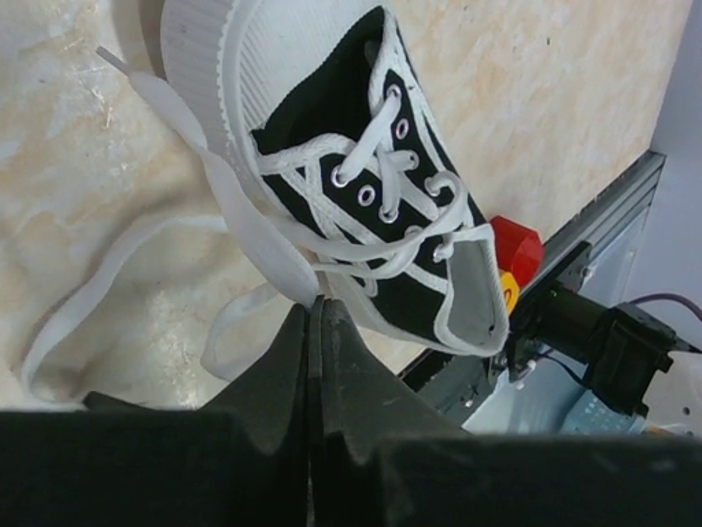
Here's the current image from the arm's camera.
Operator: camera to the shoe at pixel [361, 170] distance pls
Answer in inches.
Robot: Depth: 9.0 inches.
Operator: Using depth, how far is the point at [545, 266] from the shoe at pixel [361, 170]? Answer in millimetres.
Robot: About 434 millimetres.
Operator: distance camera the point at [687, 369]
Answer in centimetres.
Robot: The depth is 50.6 centimetres.
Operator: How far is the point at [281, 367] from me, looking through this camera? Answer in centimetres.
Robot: 9.9 centimetres, roughly.
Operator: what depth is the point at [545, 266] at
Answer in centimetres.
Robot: Roughly 61.6 centimetres from the viewpoint.
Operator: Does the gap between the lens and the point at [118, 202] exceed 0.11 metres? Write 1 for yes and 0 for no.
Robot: 1
